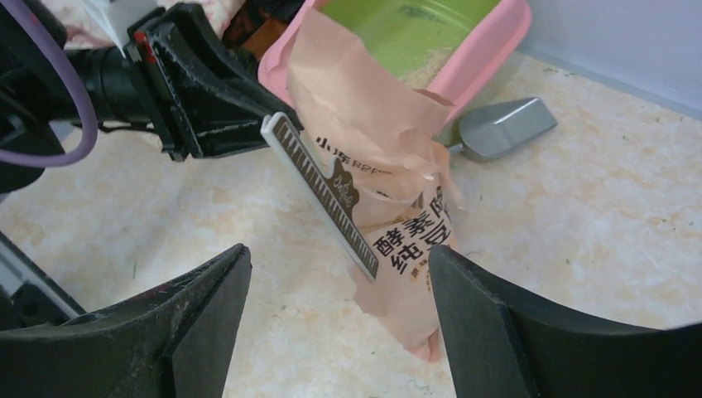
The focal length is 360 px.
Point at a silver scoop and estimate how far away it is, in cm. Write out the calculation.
Pixel: (505, 126)
Edges: (461, 141), (552, 113)
Apparent size = √((552 − 461)² + (141 − 113)²) = 95 px
Physical size ≈ 13.8 cm
Depth = focal length × physical size / apparent size = 360 × 13.8 / 95 = 52.3 cm
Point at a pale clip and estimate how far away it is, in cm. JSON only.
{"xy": [327, 195], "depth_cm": 22.5}
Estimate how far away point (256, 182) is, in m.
0.551
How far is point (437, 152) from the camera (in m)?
0.265
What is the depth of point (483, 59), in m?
0.453
